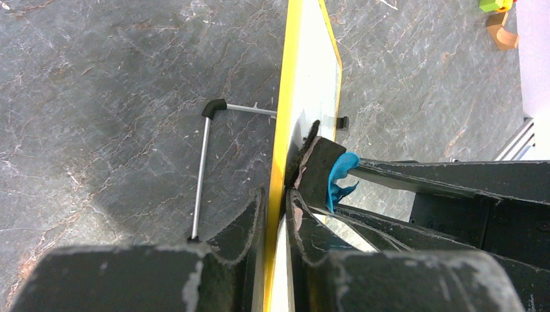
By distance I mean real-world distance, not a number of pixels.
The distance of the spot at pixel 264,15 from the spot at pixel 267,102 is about 8.8 cm.
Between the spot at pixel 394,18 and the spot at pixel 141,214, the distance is 39.2 cm.
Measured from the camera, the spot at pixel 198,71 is 26.1 cm away.
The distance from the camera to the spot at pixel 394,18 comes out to 38.1 cm.
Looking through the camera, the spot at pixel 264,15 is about 28.5 cm away.
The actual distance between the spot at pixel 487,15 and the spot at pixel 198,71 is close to 54.1 cm.
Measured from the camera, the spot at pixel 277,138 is 12.8 cm away.
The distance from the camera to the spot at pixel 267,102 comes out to 30.2 cm.
